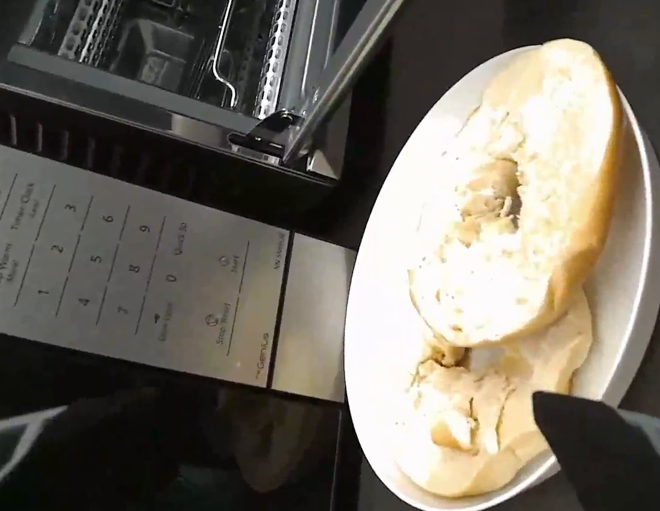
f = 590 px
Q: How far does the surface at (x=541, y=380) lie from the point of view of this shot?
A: Maybe 17.1 centimeters.
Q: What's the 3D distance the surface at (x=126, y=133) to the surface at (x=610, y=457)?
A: 29.3 centimeters or so.
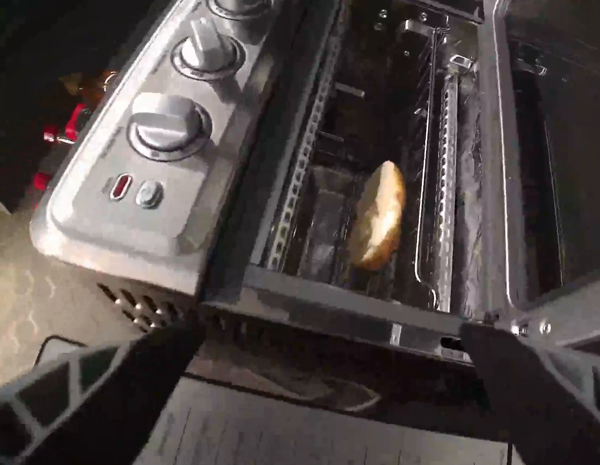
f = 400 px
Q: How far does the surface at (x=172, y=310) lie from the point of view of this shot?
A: Maybe 25.5 centimeters.
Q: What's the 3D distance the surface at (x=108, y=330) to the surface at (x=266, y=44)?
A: 44.5 centimeters or so.
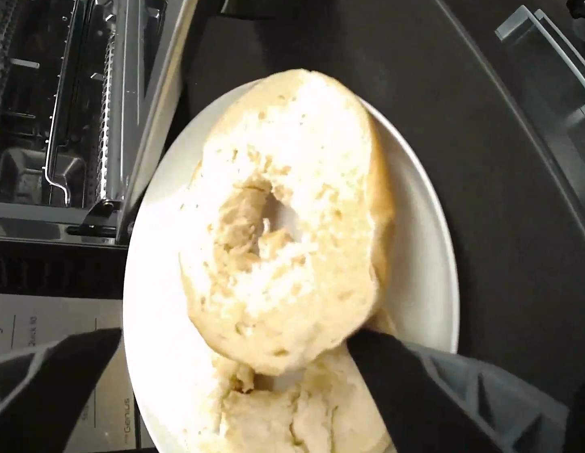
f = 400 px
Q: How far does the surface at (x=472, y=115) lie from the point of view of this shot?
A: Maybe 12.4 centimeters.
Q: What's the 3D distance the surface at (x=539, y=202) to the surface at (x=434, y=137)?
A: 4.2 centimeters or so.
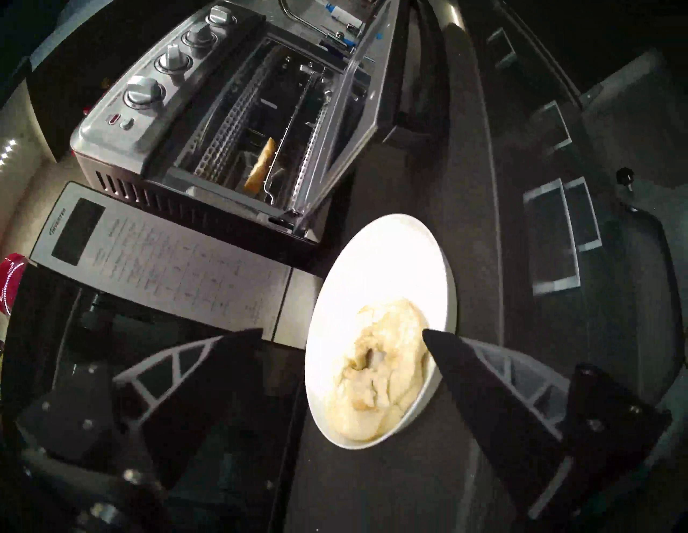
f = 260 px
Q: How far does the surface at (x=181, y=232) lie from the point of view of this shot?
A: Maybe 24.5 centimeters.
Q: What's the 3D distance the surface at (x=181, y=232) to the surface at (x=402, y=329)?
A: 22.5 centimeters or so.
